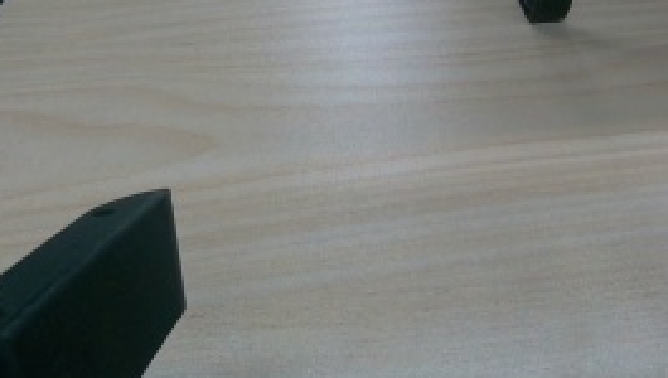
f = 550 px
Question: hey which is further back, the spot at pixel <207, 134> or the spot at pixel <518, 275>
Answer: The spot at pixel <207, 134>

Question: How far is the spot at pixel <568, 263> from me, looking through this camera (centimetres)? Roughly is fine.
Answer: 13 centimetres

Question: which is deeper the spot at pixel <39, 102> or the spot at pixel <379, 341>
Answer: The spot at pixel <39, 102>

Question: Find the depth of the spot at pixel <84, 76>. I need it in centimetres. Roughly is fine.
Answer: 19 centimetres

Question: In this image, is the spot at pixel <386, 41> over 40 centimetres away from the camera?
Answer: No

